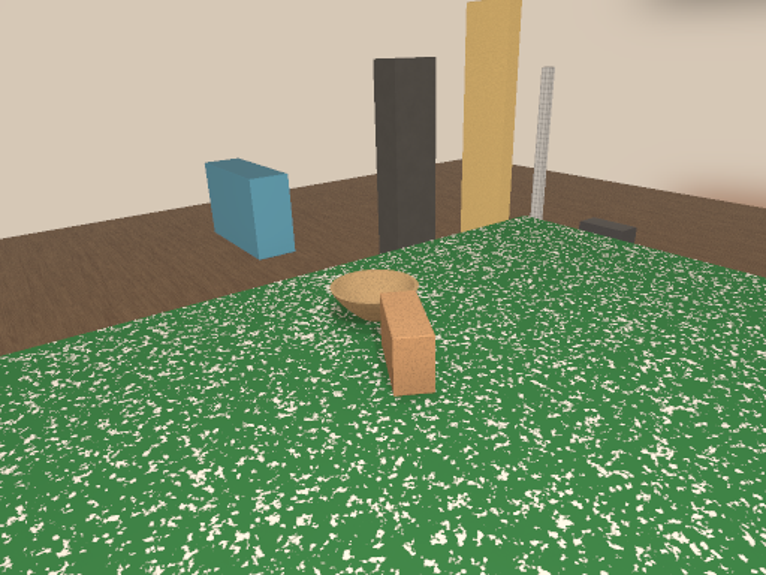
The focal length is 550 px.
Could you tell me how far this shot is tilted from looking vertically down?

67 degrees

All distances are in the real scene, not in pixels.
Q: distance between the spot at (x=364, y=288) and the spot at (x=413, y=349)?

0.175 m

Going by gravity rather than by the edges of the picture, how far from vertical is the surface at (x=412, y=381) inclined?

0 degrees

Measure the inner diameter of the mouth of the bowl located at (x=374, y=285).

0.077 m

